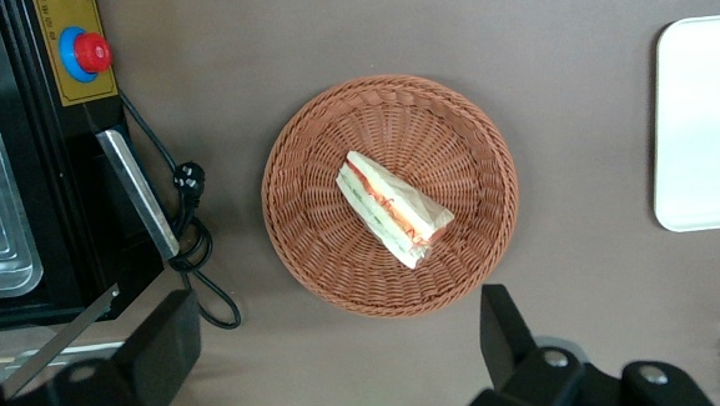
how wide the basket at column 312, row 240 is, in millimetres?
Close to 292 mm.

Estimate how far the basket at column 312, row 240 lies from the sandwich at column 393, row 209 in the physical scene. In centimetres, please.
That's roughly 14.4 cm.

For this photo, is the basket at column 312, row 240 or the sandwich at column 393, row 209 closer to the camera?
The sandwich, it seems.

